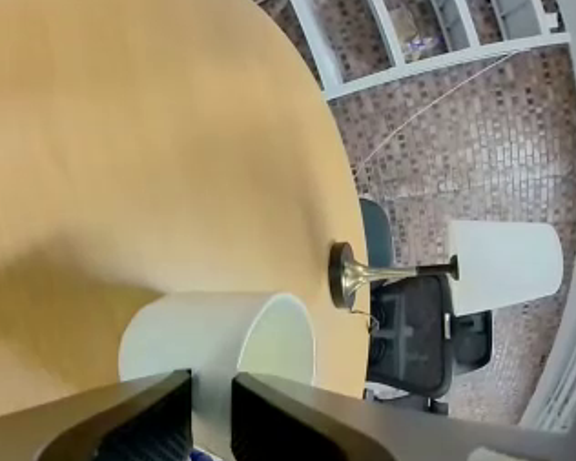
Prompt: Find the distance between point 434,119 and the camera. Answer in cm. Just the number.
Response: 200.0

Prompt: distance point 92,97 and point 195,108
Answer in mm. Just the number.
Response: 102

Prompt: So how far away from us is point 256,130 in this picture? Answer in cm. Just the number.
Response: 31.8

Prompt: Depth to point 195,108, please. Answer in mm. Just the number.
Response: 223

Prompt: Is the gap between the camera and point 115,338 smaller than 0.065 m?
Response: no

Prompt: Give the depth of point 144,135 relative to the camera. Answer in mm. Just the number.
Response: 168

